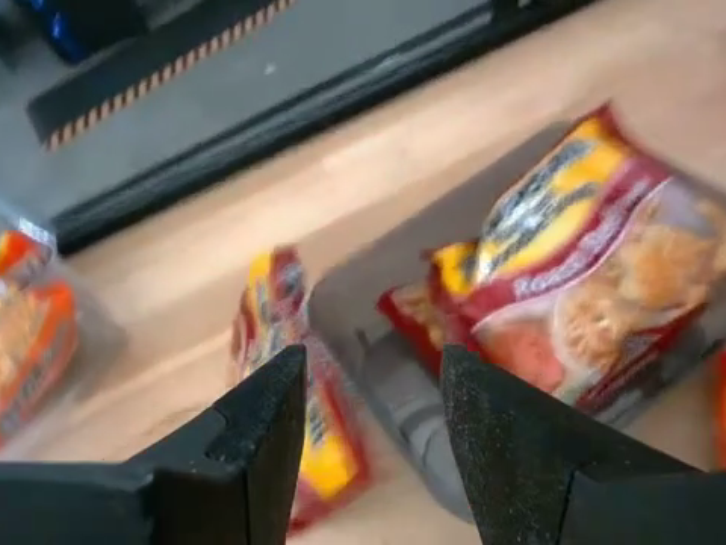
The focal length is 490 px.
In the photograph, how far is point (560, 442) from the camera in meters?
0.066

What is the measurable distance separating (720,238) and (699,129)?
7.87 inches

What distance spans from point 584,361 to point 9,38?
3290mm

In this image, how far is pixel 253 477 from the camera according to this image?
60 millimetres

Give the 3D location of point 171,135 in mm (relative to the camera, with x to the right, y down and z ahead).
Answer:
(-763, -544, 1892)

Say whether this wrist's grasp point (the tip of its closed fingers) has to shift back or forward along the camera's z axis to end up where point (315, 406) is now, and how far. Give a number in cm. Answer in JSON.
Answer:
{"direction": "forward", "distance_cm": 10.9}

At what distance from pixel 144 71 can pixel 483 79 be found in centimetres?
221.0

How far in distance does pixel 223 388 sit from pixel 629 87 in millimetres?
394

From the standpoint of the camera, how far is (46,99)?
2.226 metres

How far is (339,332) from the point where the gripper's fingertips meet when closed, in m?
0.184

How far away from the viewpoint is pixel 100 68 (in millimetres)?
2284

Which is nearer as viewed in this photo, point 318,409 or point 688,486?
point 688,486

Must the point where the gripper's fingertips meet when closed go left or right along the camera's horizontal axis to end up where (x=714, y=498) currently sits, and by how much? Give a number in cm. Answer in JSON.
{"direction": "right", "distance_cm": 2.7}

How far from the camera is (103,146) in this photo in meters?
1.941

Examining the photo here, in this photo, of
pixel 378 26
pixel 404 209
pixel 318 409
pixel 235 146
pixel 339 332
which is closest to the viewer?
pixel 318 409

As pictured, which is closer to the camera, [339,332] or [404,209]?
[339,332]

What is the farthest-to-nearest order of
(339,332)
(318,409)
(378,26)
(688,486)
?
(378,26), (339,332), (318,409), (688,486)

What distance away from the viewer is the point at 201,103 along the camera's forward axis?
1986 millimetres

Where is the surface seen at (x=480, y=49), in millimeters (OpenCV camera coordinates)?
(107, -206, 461)

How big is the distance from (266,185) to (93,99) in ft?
7.202

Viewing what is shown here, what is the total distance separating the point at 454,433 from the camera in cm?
9.8

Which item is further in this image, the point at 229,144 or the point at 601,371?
the point at 229,144

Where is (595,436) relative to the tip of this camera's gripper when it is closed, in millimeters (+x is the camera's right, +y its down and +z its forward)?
(29, 2, -42)

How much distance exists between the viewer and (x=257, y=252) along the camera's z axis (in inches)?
15.09

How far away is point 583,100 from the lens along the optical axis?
0.412m

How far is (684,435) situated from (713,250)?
0.105 meters

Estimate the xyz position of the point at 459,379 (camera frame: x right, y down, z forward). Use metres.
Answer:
(0.018, 0.020, 0.094)
